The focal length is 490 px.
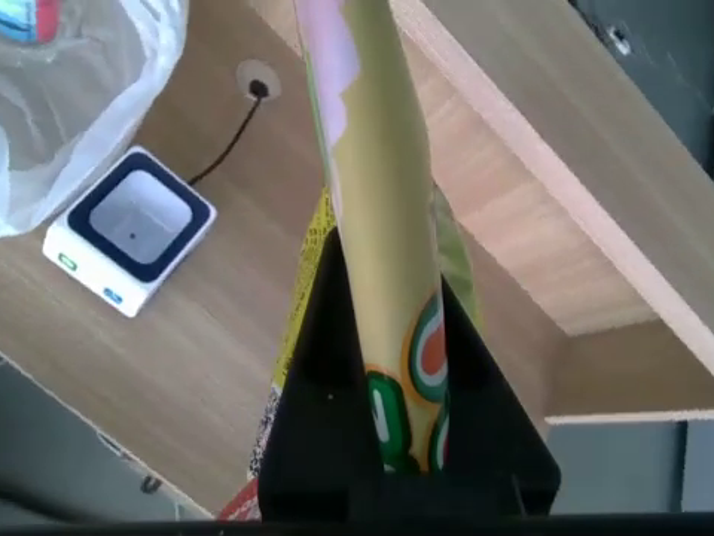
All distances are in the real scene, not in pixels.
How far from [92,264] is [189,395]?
147 mm

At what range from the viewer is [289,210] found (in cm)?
55.2

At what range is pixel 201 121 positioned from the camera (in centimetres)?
52.4

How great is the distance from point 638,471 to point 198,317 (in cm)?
200.9

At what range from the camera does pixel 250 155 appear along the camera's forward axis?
543mm

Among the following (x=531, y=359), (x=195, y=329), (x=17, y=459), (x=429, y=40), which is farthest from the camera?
(x=17, y=459)

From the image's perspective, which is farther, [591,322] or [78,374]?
[591,322]

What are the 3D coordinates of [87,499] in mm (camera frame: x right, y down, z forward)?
(-545, 468, 943)

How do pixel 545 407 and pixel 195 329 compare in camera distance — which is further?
pixel 545 407

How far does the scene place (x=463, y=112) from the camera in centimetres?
55.5

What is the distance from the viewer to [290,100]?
594mm

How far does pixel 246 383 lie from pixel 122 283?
156 millimetres

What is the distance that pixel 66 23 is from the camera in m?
0.41

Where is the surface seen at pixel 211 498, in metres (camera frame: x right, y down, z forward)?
(-0.131, 0.207, 0.428)

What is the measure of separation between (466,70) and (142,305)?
1.044ft

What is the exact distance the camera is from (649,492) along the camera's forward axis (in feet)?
6.19

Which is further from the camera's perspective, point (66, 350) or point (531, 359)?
point (531, 359)

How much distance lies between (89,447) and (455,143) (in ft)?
3.04

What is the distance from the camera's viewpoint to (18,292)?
1.277 ft

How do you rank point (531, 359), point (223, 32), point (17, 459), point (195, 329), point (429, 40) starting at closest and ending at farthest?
point (429, 40) → point (195, 329) → point (223, 32) → point (531, 359) → point (17, 459)

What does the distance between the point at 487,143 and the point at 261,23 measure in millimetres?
316

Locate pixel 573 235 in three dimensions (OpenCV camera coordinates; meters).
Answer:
(0.266, -0.040, 0.613)

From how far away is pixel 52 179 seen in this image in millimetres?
363
